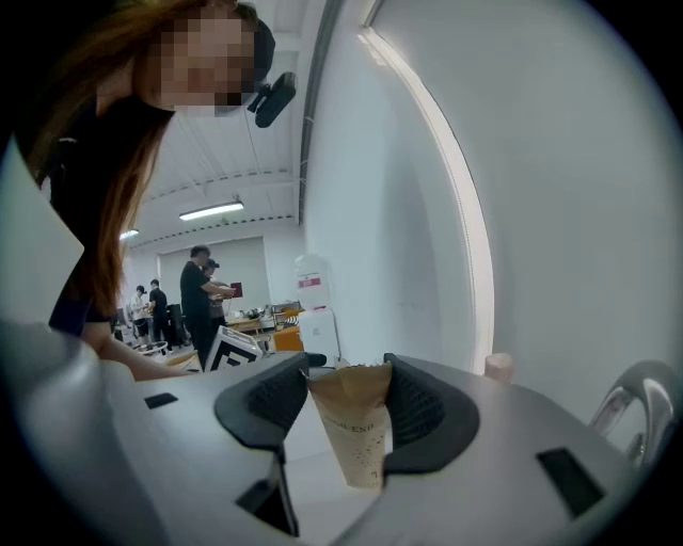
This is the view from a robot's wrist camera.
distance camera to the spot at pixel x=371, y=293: 62 cm
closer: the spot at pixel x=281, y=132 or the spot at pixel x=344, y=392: the spot at pixel x=344, y=392
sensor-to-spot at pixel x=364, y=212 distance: 58 cm
